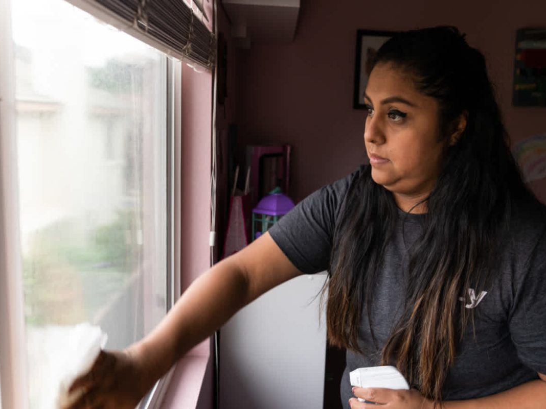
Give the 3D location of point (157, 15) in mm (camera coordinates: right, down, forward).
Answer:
(-205, -337, 849)

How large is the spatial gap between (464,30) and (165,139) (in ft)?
6.33

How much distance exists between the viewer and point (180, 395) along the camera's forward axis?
145cm

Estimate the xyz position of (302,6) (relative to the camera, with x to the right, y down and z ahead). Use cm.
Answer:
(16, -107, 256)

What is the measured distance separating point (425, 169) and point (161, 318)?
0.98 metres

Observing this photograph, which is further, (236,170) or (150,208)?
(236,170)

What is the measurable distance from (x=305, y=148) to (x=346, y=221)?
65.0 inches

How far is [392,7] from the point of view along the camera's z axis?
258cm

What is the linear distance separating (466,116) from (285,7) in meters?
1.03

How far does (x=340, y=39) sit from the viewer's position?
8.55ft

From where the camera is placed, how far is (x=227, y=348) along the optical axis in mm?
1860

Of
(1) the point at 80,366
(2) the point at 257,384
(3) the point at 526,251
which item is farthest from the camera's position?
(2) the point at 257,384

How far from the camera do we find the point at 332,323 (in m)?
1.13

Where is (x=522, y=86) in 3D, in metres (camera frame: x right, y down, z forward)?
(1.40, -0.66, 2.62)

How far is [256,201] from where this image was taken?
2.41 m

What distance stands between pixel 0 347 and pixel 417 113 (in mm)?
799

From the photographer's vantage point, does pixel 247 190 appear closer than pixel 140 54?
No

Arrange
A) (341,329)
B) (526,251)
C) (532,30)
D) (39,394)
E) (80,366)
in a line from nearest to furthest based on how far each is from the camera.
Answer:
(80,366) < (39,394) < (526,251) < (341,329) < (532,30)

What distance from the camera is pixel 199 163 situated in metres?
1.65

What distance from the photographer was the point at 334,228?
1.12 metres

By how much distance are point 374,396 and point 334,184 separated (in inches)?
19.6

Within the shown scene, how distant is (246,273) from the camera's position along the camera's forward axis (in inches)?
37.7

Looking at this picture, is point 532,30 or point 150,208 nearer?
point 150,208
